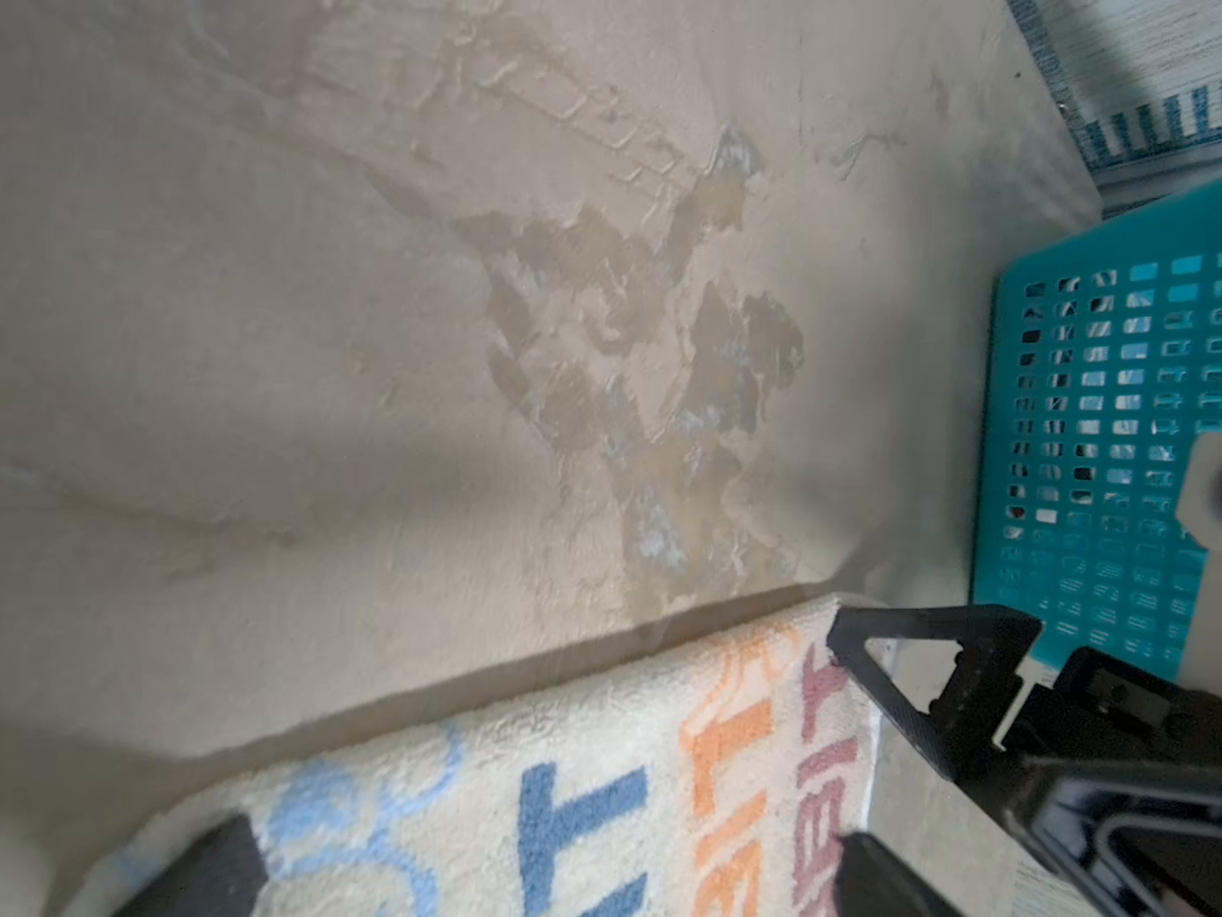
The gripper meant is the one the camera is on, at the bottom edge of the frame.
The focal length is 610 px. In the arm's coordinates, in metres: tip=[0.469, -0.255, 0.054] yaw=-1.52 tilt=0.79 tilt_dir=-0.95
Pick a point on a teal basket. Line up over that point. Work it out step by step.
Teal basket: at (1142, 354)
Spot straight below the gripper: (431, 793)
Gap right in the picture ≈ 0.326 m
Gap up in the picture ≈ 0.107 m
Picture right, in the arm's axes = (cos(yaw), sin(yaw)) = (cos(-1.52), sin(-1.52)) = (0.051, -0.999)
Picture up, in the arm's axes = (-sin(yaw), cos(yaw)) = (0.999, 0.051)
Move = gap right × picture right + gap up × picture up = 0.326 × (0.051, -0.999) + 0.107 × (0.999, 0.051) = (0.124, -0.320) m
Goal = tip + move = (0.469, -0.255) + (0.124, -0.320) = (0.593, -0.575) m
Length of the move = √(0.124² + (-0.320)²) = 0.343 m
Lined up before moving (within 0.02 m)? 0.343 ≥ 0.02, so no
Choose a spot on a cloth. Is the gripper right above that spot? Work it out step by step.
Cloth: at (547, 898)
Spot straight below the gripper: (431, 793)
Gap right in the picture ≈ 0.030 m
Gap up in the picture ≈ -0.034 m
Picture right, in the arm's axes = (cos(yaw), sin(yaw)) = (cos(-1.52), sin(-1.52)) = (0.051, -0.999)
Picture up, in the arm's axes = (-sin(yaw), cos(yaw)) = (0.999, 0.051)
Move = gap right × picture right + gap up × picture up = 0.030 × (0.051, -0.999) + (-0.034) × (0.999, 0.051) = (-0.032, -0.032) m
Goal = tip + move = (0.469, -0.255) + (-0.032, -0.032) = (0.437, -0.287) m
Length of the move = √((-0.032)² + (-0.032)²) = 0.045 m
Lined up (within 0.02 m)? 0.045 ≥ 0.02, so no
